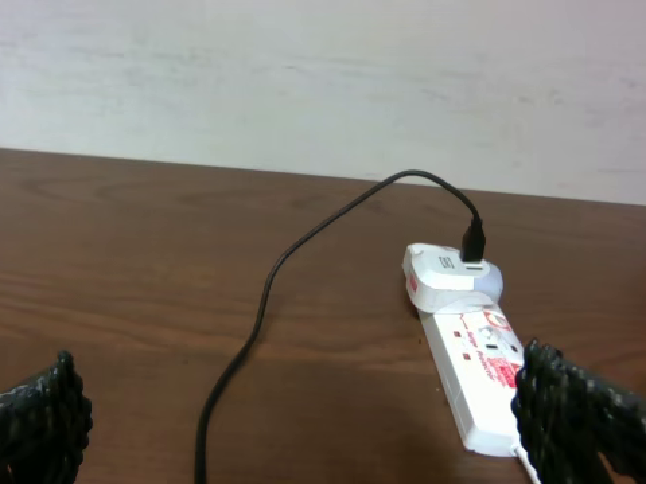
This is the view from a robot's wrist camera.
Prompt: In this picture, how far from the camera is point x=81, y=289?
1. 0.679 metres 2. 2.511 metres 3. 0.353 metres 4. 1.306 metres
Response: 3

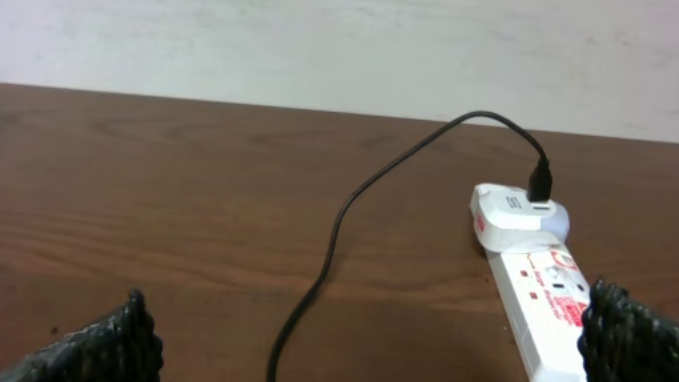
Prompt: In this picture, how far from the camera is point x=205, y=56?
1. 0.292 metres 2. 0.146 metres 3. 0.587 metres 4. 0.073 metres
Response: 3

